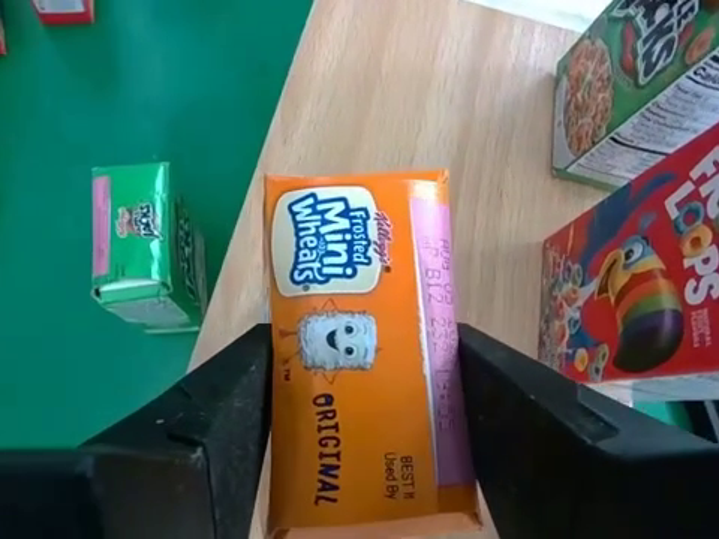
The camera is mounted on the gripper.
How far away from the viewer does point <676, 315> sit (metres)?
approx. 0.151 m
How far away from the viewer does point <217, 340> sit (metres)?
approx. 0.206 m
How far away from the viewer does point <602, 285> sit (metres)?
approx. 0.188 m
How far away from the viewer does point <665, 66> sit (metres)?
approx. 0.190 m
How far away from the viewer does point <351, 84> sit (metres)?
approx. 0.256 m
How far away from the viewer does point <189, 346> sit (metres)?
approx. 0.341 m
